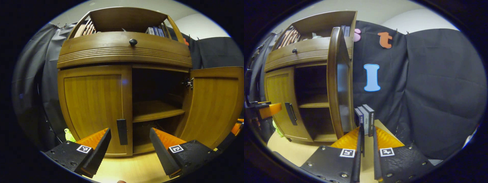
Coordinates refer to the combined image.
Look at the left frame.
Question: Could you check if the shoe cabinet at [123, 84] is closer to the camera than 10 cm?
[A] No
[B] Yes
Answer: [A] No

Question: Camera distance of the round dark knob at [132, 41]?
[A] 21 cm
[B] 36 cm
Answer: [A] 21 cm

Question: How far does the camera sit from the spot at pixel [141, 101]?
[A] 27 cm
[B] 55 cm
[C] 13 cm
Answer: [B] 55 cm

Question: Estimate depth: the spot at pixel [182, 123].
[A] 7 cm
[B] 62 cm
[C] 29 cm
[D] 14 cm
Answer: [C] 29 cm

